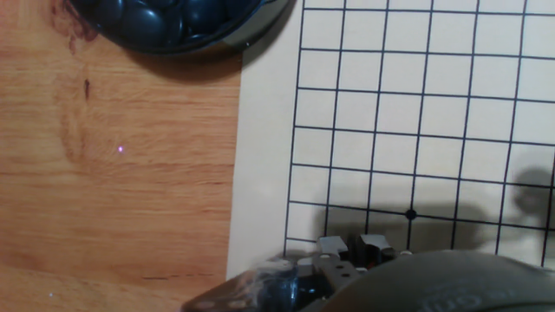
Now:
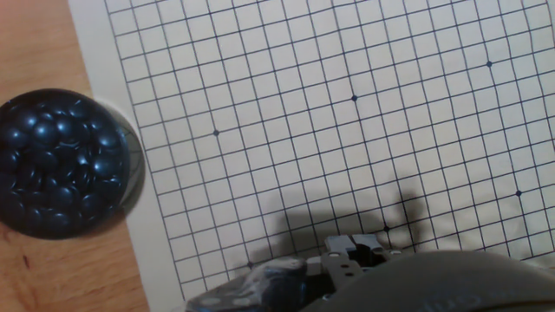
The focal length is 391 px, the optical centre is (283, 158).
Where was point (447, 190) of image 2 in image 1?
out of view
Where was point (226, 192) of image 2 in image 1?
[416, 80]
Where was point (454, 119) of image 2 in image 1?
out of view
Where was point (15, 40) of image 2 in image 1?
out of view
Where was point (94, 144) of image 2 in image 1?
out of view
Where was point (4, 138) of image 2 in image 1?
out of view
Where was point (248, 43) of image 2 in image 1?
out of view
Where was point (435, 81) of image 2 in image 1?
out of view
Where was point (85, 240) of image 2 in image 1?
[174, 85]
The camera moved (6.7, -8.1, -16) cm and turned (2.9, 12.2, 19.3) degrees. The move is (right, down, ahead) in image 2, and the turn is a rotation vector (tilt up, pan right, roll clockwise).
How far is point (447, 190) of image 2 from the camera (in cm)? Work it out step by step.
Same point in image 1: out of view, so can't triangulate
Depth ~ 40.1 cm
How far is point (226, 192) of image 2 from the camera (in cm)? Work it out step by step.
Same point in image 1: (416, 80)
Lens distortion: small
With the camera's turn undone = (416, 80) rotated by (-2.9, -12.2, -19.3) degrees = (301, 79)
Disparity in y = 79 - 192 = -113 px
Pixels from centre = 79 - 158 = -79 px
Depth = (focal length * move down - pixels from centre * move ahead) / disparity = (391 * (-8.1) - (-79) * (-16)) / (-113) = (-3167.1 - 1264) / (-113) = -4431.1 / (-113) = 39.2 cm
